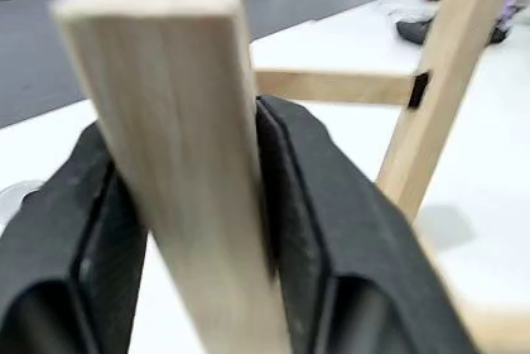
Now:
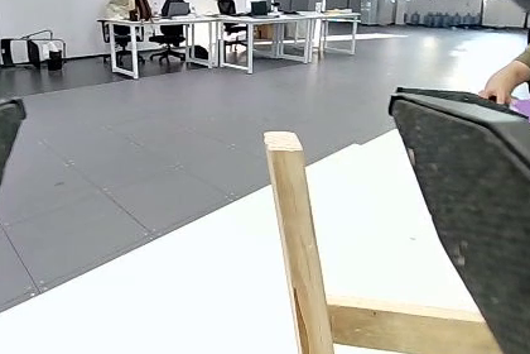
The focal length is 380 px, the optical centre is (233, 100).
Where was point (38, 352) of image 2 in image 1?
[22, 159]
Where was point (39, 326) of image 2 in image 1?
[21, 144]
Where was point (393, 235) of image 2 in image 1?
hidden
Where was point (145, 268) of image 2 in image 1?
hidden
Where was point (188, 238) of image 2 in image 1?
hidden
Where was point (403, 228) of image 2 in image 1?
hidden
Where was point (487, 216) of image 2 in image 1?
on the gripper
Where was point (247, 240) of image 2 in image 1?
hidden
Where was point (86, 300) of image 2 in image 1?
[62, 128]
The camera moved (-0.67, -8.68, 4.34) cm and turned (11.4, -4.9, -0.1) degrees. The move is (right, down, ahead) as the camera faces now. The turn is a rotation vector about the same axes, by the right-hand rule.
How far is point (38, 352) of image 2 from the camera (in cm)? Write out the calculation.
Match in image 1: (22, 159)
Lens distortion: small
Without the rotation = (22, 159) rotated by (-11.4, 4.9, 0.1) degrees = (53, 235)
Disparity in y = 235 - 352 = -117 px
Pixels from centre = 235 - 100 = 135 px
Depth = (focal length * move down - pixels from centre * move ahead) / disparity = (380 * (-8.68) - 135 * 4.34) / (-117) = (-3298.4 - 585.9) / (-117) = -3884.3 / (-117) = 33.2 cm
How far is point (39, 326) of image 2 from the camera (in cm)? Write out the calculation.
Match in image 1: (21, 144)
Lens distortion: small
Without the rotation = (21, 144) rotated by (-11.4, 4.9, 0.1) degrees = (54, 219)
Disparity in y = 219 - 326 = -107 px
Pixels from centre = 219 - 100 = 119 px
Depth = (focal length * move down - pixels from centre * move ahead) / disparity = (380 * (-8.68) - 119 * 4.34) / (-107) = (-3298.4 - 516.46) / (-107) = -3814.86 / (-107) = 35.7 cm
